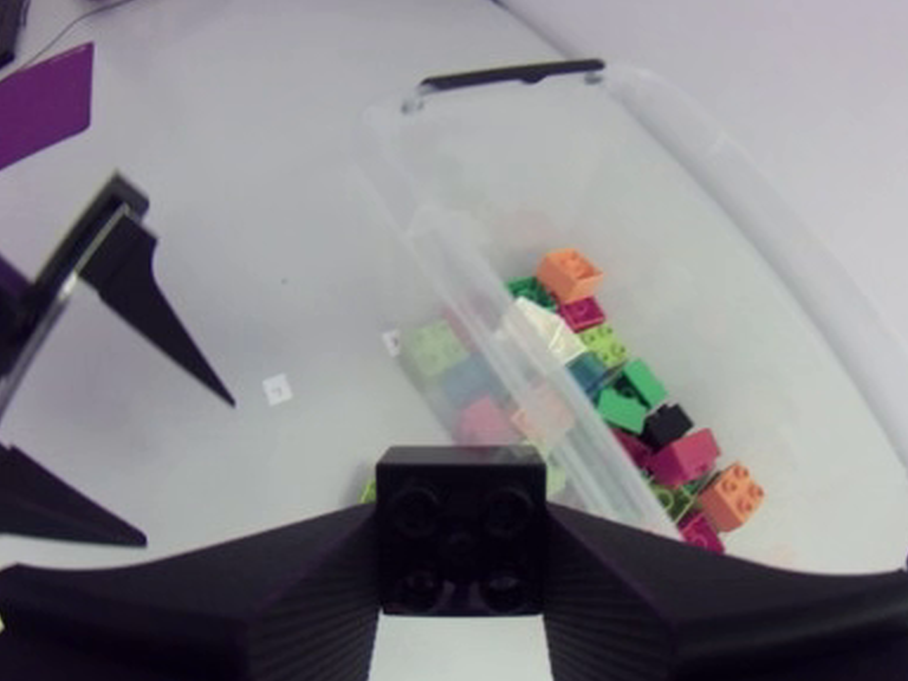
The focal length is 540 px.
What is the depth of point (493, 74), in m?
0.219
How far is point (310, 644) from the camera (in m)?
0.057
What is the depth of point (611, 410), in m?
0.317
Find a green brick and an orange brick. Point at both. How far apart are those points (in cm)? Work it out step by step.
Green brick: at (623, 412), depth ~ 31.8 cm
Orange brick: at (571, 277), depth ~ 34.3 cm
Gap in the image plane ~ 9.0 cm
Depth gap = 34.3 - 31.8 = 2.5 cm
Distance = sqrt(gap in the image plane**2 + depth gap**2) = sqrt(9.0**2 + 2.5**2) = 9.3 cm
